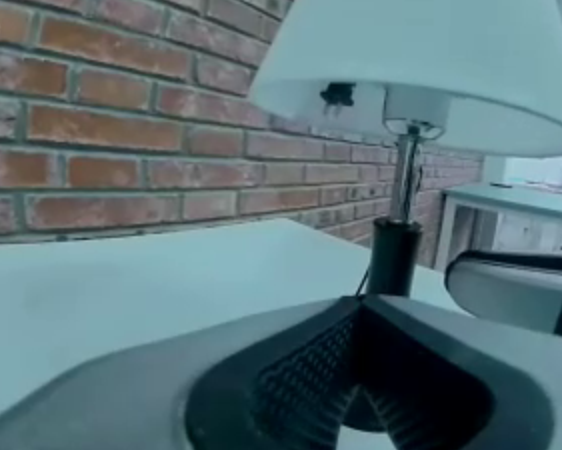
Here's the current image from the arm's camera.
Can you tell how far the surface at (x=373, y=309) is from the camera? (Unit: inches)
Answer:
About 4.0 in from the camera.
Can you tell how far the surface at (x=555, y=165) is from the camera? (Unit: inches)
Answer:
About 117.3 in from the camera.
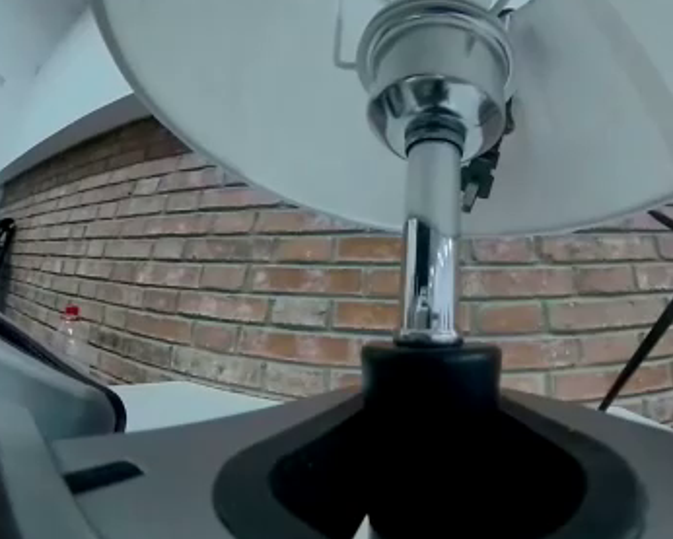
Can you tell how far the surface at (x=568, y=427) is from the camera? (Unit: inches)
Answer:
About 2.1 in from the camera.
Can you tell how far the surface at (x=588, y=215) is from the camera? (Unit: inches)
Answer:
About 4.1 in from the camera.
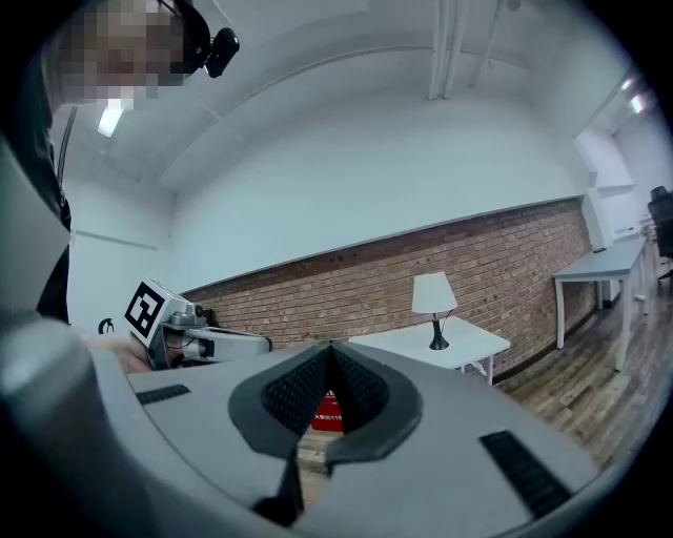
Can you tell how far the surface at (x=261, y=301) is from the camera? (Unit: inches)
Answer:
About 54.7 in from the camera.
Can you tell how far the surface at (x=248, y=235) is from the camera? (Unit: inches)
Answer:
About 51.3 in from the camera.
